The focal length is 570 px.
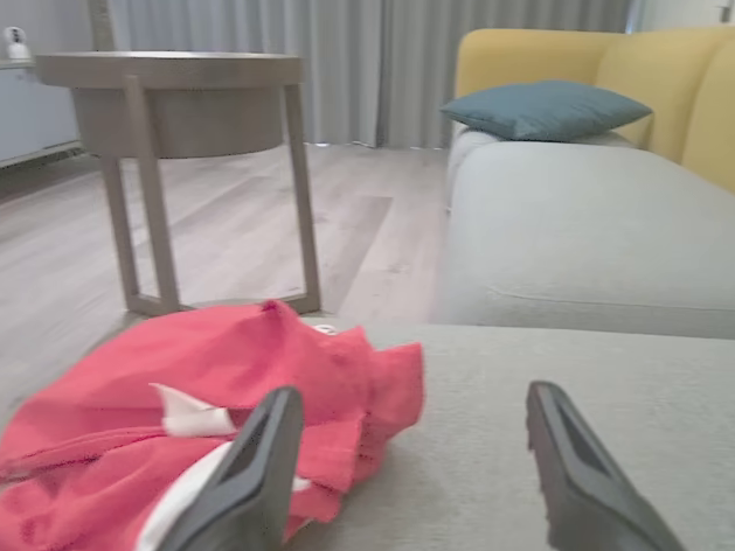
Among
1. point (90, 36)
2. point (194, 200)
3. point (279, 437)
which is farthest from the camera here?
point (90, 36)

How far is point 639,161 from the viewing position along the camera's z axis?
4.535ft

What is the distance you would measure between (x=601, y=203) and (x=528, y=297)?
356mm

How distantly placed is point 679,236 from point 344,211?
65.50 inches

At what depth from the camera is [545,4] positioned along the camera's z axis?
11.396 ft

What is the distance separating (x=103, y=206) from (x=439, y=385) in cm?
228.0

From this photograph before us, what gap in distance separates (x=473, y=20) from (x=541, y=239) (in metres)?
3.186

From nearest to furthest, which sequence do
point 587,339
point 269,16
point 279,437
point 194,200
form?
point 279,437 → point 587,339 → point 194,200 → point 269,16

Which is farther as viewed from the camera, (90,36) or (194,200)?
(90,36)

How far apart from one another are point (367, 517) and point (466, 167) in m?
1.220

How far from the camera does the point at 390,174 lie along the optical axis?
9.887 feet

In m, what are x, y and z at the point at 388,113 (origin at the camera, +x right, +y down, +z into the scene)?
(0.144, -1.024, 3.810)

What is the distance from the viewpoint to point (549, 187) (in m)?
1.046

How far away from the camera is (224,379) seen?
25.7 cm

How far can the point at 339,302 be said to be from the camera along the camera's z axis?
1.470 m

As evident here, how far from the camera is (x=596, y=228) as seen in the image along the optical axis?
789 millimetres

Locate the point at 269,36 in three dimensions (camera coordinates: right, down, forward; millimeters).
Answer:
(-596, -1466, 3788)

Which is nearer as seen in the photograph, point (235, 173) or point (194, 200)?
point (194, 200)

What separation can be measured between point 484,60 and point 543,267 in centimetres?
238.7

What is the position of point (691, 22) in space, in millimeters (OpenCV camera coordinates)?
(1365, -1068, 2429)

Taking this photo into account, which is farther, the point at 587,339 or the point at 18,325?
the point at 18,325

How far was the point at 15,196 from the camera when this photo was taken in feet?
8.169

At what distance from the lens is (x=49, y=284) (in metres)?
1.591
